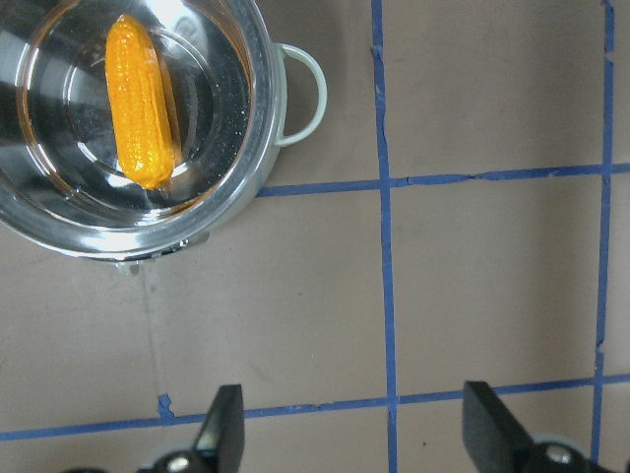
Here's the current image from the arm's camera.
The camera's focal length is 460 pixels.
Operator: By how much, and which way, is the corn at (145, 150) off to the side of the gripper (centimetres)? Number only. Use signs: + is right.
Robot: -14.9
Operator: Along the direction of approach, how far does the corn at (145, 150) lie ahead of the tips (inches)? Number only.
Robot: 8.4
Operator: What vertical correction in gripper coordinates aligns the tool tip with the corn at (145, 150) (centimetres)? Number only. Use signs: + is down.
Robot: -10.8
